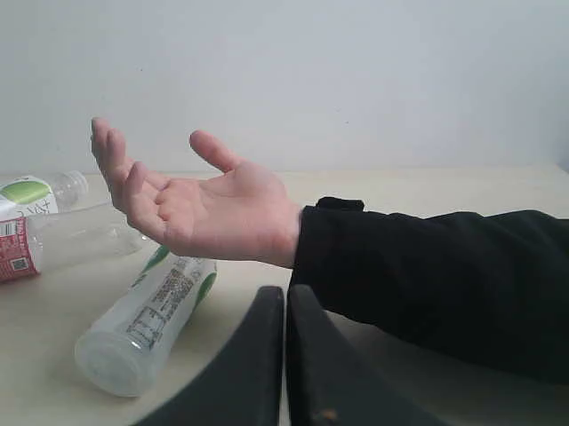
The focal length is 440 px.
(1) How far ahead, along the approach direction, is the white bottle near (x=123, y=351) from the gripper fingers?
[A] 69 mm
[B] 148 mm
[C] 33 mm
Solution: [B] 148 mm
(2) What planar move lines the claw up with the white bottle near (x=123, y=351), no forward motion?
[A] right 110 mm; up 133 mm
[B] right 110 mm; down 133 mm
[C] left 110 mm; down 133 mm
[D] left 110 mm; up 133 mm
Solution: [C] left 110 mm; down 133 mm
